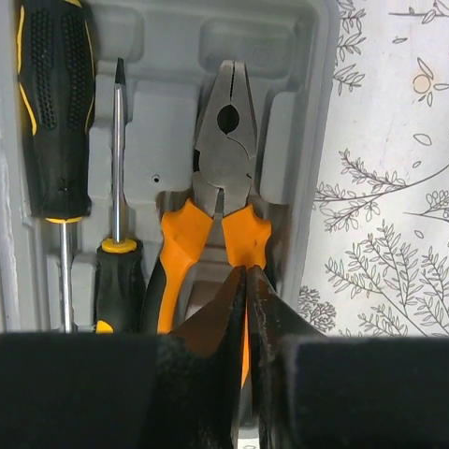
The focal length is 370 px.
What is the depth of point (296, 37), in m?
0.148
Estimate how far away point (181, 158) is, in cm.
14.3
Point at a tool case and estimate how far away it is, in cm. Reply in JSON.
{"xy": [173, 42], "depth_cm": 15.0}
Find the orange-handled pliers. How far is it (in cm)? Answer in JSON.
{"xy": [227, 130], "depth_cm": 14.3}
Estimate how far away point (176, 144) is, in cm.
14.2
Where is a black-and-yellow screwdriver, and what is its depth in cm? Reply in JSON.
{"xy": [56, 69], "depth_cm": 12.7}
